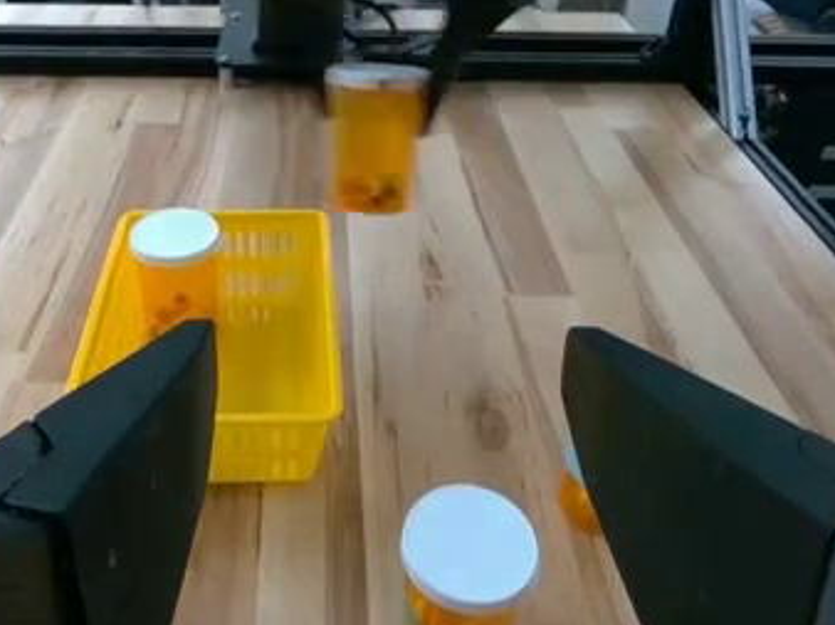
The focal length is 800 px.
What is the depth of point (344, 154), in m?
0.376
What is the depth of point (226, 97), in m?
0.688
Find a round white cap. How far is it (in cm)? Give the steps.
Position in the image: (468, 542)
Edges: (401, 549), (537, 549)
Apparent size = 537 - 401 = 136 px
True size ≈ 4.5 cm
Depth = focal length * true size / apparent size = 800 * 4.5 / 136 = 26.5 cm
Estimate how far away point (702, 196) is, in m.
0.571
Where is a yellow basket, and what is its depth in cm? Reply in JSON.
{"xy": [277, 334], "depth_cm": 44.1}
